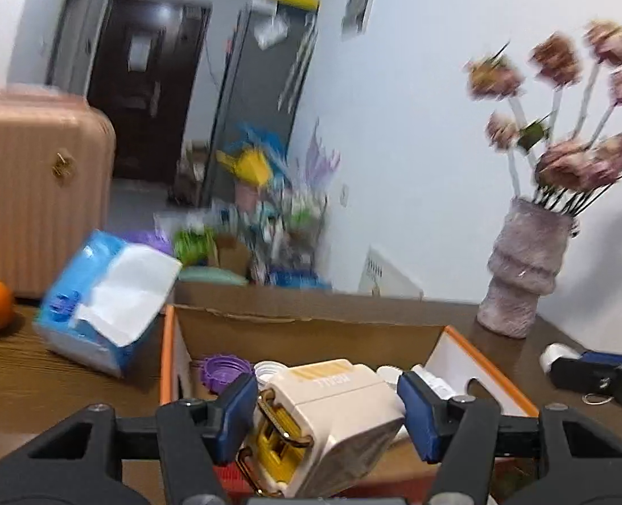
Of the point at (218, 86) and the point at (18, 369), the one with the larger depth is the point at (218, 86).
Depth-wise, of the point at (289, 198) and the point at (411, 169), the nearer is the point at (411, 169).
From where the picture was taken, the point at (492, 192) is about 111 centimetres away.
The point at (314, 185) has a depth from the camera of 245 centimetres.
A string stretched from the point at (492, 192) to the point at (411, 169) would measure 45 centimetres.
